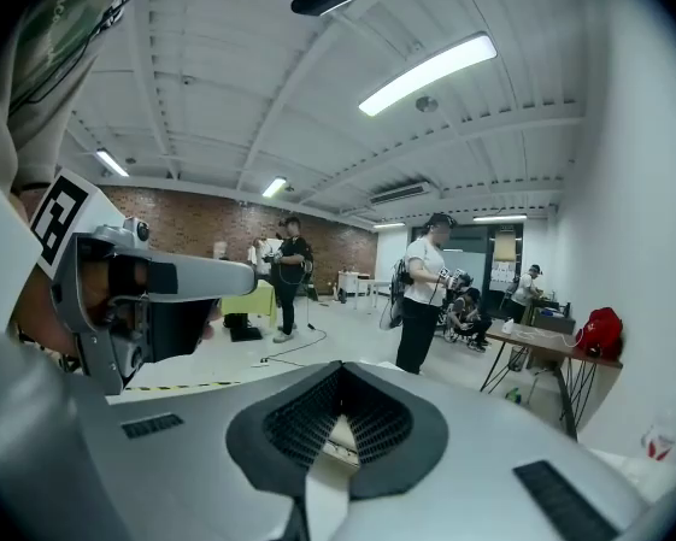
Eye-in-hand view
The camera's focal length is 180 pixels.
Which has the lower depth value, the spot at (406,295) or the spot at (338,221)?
the spot at (406,295)
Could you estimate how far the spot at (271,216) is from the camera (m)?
4.65 metres
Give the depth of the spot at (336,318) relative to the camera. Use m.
3.54 metres
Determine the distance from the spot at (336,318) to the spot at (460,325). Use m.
2.22 metres
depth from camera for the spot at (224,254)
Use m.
3.97 metres
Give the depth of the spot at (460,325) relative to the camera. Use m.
2.29 metres
